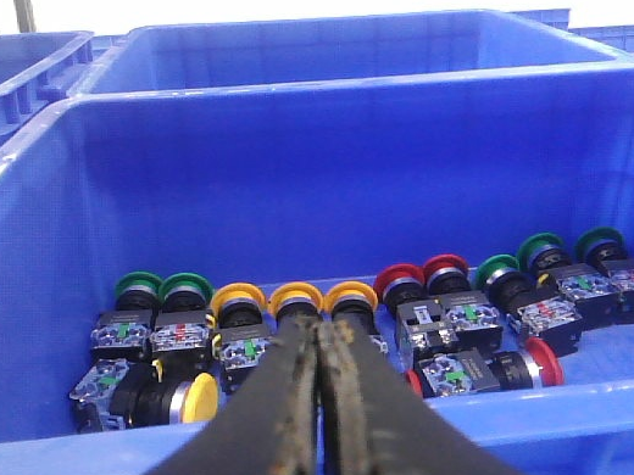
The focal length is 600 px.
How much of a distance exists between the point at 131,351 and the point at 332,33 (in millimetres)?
483

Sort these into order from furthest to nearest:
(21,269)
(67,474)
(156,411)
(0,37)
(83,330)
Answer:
(0,37)
(83,330)
(156,411)
(21,269)
(67,474)

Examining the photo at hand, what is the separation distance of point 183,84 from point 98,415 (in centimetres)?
48.0

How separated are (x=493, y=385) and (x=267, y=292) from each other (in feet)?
0.625

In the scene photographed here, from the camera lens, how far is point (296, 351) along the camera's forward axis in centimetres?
10.8

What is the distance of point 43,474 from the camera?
13.6 cm

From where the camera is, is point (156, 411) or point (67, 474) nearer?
point (67, 474)

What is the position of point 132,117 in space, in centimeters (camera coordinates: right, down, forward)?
(-12.5, -8.1, 40.4)

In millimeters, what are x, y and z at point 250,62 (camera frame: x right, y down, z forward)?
(-81, -212, 719)

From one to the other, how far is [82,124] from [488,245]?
0.315 m

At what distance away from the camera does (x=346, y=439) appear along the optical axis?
8.3 cm

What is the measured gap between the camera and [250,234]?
0.453 meters

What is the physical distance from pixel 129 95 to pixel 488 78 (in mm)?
248

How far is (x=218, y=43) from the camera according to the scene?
2.313ft

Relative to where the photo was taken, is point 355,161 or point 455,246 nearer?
point 355,161

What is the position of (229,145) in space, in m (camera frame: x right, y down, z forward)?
(-0.061, -0.065, 0.419)

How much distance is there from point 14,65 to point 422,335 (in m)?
0.560

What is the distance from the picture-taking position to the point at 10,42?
2.168ft

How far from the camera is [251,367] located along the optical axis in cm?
36.1

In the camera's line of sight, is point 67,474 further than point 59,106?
No

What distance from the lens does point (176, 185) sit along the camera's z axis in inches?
16.87

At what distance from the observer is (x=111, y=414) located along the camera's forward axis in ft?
1.105

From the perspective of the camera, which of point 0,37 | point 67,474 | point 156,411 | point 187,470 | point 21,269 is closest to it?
point 187,470
